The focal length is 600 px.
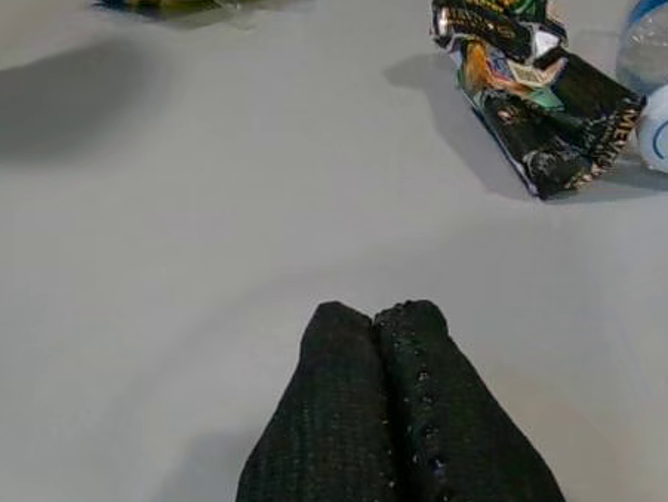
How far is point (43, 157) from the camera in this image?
9.46 inches

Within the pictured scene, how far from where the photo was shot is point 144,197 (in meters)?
0.214

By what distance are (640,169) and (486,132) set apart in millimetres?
60

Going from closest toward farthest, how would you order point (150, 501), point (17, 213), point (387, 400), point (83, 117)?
point (387, 400)
point (150, 501)
point (17, 213)
point (83, 117)

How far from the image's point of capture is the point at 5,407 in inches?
5.88

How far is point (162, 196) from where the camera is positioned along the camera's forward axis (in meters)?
0.214

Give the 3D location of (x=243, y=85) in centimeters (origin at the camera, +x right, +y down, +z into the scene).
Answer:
(-4.3, -7.7, 28.1)

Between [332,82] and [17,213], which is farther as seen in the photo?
[332,82]

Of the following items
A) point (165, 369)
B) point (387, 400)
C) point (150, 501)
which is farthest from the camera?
point (165, 369)

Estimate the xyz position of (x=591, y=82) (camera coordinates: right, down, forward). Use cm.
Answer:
(9.3, -6.1, 21.9)

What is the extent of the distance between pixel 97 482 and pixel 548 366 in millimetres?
115

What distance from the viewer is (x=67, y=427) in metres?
0.145

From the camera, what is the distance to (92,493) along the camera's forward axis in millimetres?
132

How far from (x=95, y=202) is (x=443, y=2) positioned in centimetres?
16.5

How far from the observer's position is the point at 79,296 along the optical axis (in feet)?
0.586

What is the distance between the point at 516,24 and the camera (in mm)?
259

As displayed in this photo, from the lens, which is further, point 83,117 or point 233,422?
point 83,117

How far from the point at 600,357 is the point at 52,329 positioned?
0.152 meters

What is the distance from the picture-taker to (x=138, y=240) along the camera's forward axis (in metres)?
0.197

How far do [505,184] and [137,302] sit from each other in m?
0.135

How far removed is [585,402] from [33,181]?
8.09 inches

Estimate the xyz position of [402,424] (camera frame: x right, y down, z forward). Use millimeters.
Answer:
(8, 20, 68)

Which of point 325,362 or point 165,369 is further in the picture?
point 165,369
